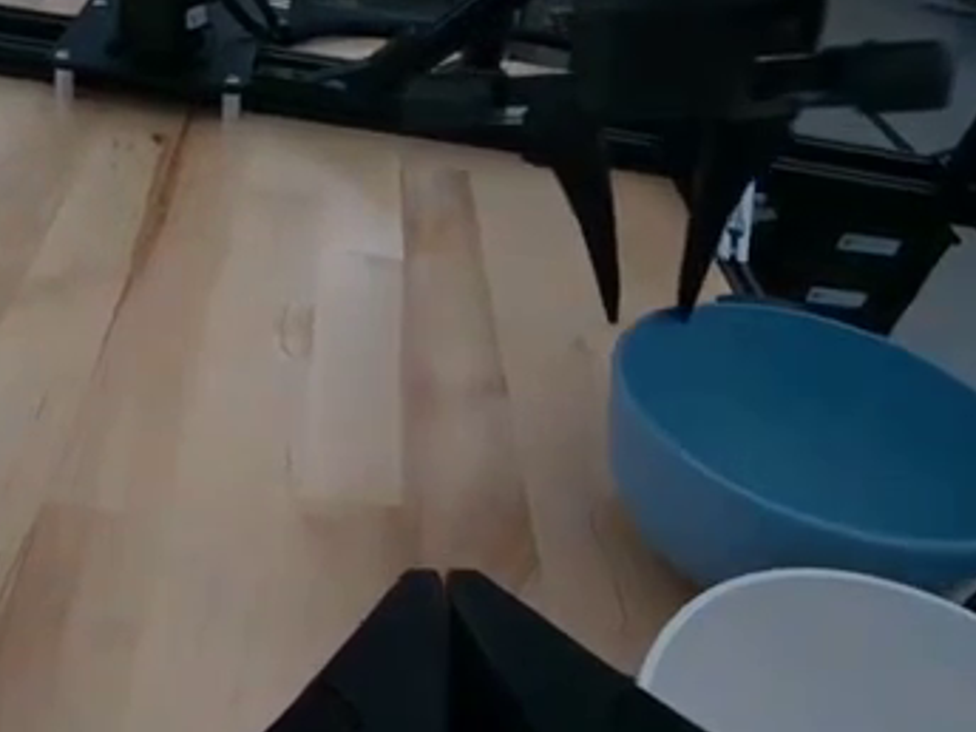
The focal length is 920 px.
<question>In the image, to move the blue bowl @ (807,452) to the white bowl @ (878,693), is the direction down or up?</question>
<answer>Down.</answer>
<question>In the picture, do the jaws of the gripper sit to the left or to the right of the white bowl @ (878,693)?</question>
<answer>Left.</answer>
<question>Should the robot move its gripper left or right to line up with the blue bowl @ (807,452)?</question>
<answer>Right.</answer>
